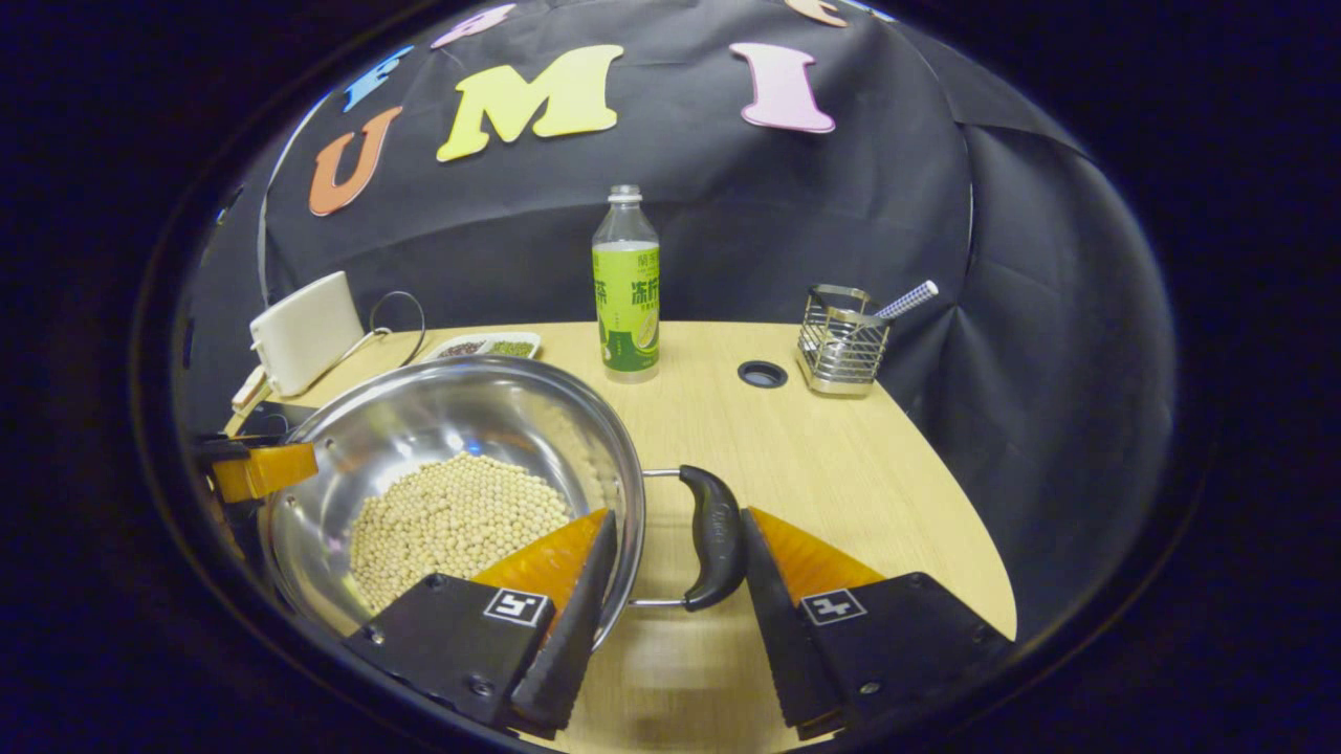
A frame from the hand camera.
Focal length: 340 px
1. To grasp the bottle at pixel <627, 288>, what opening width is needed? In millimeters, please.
61 millimeters
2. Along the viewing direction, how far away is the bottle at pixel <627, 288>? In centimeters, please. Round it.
29 centimeters
